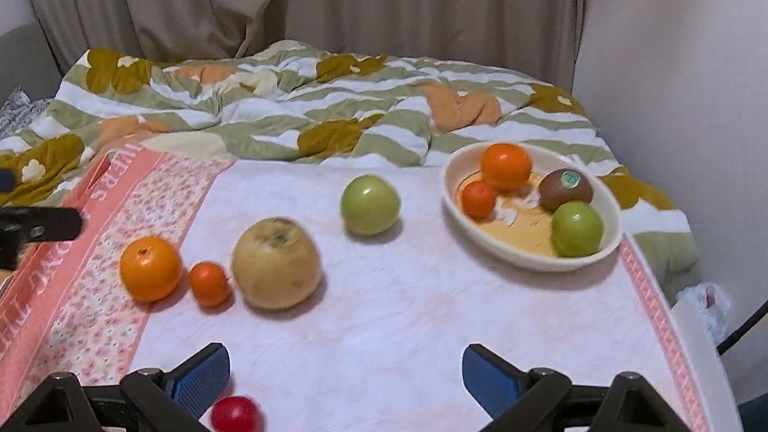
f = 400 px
Which side of the small mandarin at (210, 284) would you tap to send it away from the middle of the picture, left or right?
right
Which side of the green apple is the midpoint between the green apple and the small mandarin at (210, 284), left or right?
left
If someone viewed this photo upside down, would the small mandarin at (210, 284) look higher than the green apple to them?
yes
When handing tools across in bottom-to-top image order, which of the small red fruit at (236, 418) or the yellow pear passes over last?
the yellow pear
